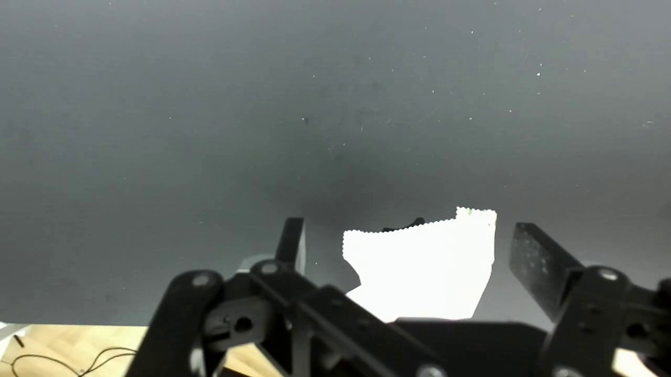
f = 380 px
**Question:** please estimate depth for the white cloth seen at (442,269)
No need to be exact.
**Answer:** 255 mm

